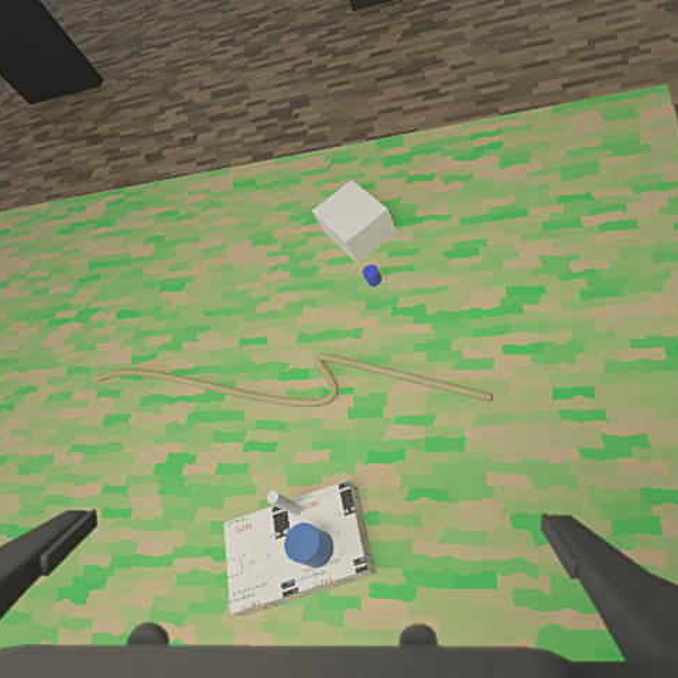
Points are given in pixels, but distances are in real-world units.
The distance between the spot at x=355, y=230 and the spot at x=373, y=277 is 1.8 inches.
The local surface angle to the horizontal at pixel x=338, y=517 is 0°.
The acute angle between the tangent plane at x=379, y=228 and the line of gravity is 1°.
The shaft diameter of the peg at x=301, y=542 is 1.0 inches.
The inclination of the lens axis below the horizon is 53°.
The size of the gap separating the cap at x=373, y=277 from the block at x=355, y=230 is 0.8 inches.
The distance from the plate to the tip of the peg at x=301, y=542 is 1.0 inches.
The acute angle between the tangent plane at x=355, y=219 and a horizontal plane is 0°.
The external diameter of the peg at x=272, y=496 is 0.3 inches.
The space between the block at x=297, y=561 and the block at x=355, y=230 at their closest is 8.3 inches.
